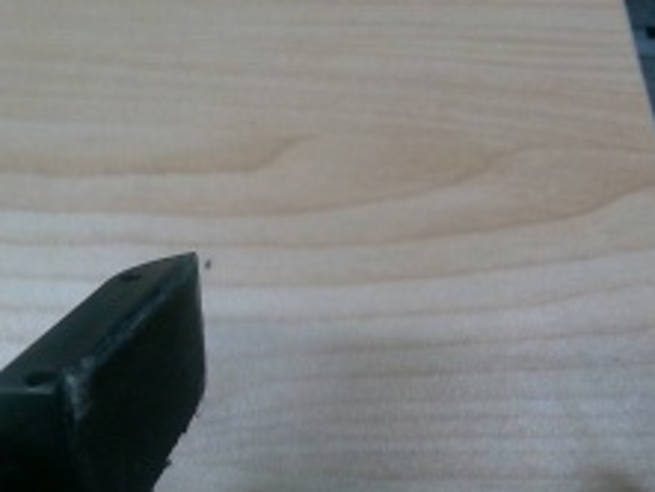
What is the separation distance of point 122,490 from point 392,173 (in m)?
0.107

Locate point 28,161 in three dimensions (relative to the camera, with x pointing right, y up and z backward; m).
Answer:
(-0.074, 0.021, -0.169)

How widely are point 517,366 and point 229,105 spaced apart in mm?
105

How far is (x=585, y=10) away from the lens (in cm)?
20.4

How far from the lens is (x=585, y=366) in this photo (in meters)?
0.125

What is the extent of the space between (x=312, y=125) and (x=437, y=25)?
60 millimetres

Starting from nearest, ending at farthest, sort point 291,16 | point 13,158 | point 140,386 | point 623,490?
point 140,386
point 623,490
point 13,158
point 291,16

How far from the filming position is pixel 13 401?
63mm

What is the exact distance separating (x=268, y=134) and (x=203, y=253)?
0.133ft

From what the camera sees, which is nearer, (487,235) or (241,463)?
(241,463)

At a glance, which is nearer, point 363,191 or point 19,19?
point 363,191

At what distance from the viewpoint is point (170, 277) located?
87mm

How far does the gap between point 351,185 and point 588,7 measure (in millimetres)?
111

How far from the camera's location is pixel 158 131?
17.4cm

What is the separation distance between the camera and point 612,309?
0.435ft

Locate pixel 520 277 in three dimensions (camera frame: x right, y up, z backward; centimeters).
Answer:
(4.3, -0.7, -13.9)

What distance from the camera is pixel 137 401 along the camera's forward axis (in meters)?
0.075

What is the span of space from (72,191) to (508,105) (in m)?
0.115

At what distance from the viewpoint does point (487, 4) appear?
0.207 meters

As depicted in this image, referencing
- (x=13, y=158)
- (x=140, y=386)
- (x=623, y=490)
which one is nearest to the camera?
(x=140, y=386)

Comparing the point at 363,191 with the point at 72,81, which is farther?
the point at 72,81

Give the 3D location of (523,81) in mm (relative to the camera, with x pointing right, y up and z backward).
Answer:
(56, 47, -182)

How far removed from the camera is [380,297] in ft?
0.452
